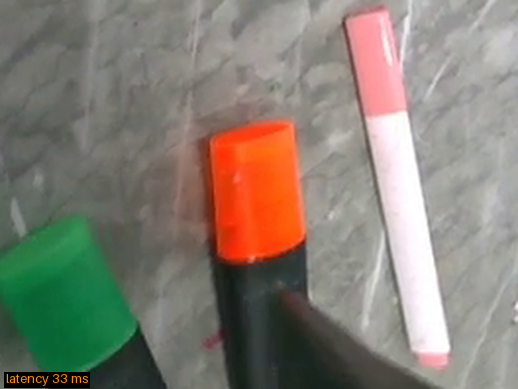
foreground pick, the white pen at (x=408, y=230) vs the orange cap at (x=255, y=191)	The orange cap
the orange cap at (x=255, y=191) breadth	2.4 centimetres
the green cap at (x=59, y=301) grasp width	2.5 centimetres
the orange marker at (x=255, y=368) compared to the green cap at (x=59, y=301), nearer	The green cap
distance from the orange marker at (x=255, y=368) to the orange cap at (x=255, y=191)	5.2 centimetres
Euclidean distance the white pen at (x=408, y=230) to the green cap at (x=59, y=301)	12.1 centimetres
